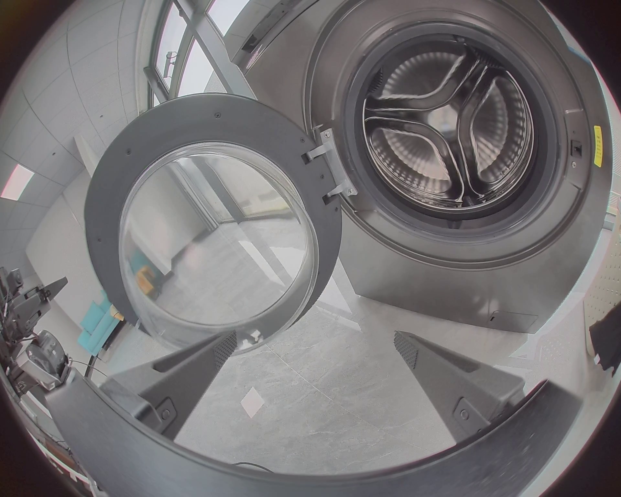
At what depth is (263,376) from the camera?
1.626ft

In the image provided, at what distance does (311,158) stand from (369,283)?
1.275ft

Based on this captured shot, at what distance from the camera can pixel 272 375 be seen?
1.602 feet

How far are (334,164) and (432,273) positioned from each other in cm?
29.8

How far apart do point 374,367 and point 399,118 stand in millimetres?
700

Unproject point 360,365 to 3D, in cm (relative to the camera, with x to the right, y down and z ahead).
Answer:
(14.0, 33.4, 40.8)

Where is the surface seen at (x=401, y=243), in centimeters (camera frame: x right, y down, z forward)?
(18.3, -1.0, 31.5)

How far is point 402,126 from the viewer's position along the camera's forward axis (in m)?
0.376

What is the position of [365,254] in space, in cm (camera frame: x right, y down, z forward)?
(13.4, 1.5, 40.2)

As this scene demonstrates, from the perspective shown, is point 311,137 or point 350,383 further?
point 350,383

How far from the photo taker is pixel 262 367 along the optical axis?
525 millimetres

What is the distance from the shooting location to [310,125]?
253 millimetres

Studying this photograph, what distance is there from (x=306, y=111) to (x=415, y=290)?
0.458m

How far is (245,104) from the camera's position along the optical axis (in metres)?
0.182

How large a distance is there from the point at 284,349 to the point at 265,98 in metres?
0.724

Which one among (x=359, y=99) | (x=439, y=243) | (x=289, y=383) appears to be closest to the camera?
(x=359, y=99)

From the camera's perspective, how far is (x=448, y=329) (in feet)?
1.178

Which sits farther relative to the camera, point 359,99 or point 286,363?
point 286,363

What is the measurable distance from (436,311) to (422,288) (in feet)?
0.364

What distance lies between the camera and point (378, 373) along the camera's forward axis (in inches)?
14.56

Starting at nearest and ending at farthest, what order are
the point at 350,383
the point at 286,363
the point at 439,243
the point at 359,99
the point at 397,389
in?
the point at 359,99 < the point at 439,243 < the point at 397,389 < the point at 350,383 < the point at 286,363

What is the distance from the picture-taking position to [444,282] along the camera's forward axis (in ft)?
0.985

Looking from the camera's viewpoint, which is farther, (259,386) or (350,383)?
(259,386)
